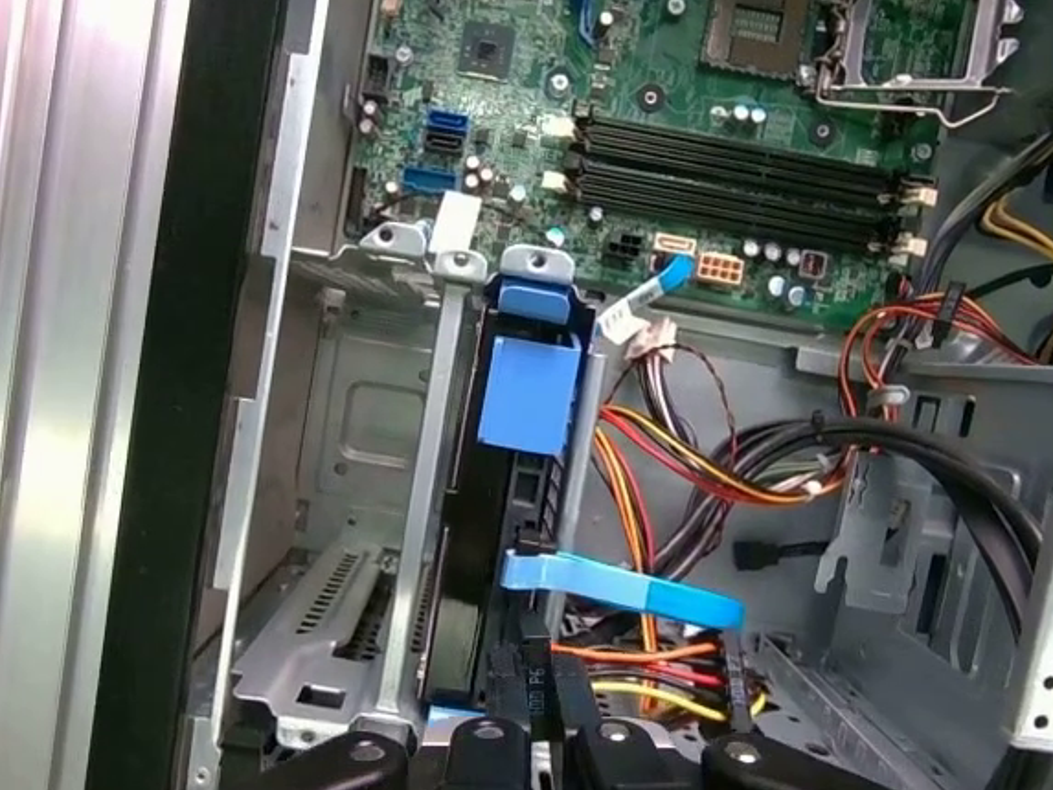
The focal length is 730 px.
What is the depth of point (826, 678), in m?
0.31
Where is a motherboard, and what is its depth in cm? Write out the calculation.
Pixel: (622, 98)
Edge pixels: (366, 60), (937, 147)
Apparent size = √((937 - 366)² + (147 - 60)²) = 578 px
Real size ≈ 24.3 cm
Depth = focal length · real size / apparent size = 730 · 24.3 / 578 = 30.7 cm
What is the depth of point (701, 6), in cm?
30.3
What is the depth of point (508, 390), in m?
0.17
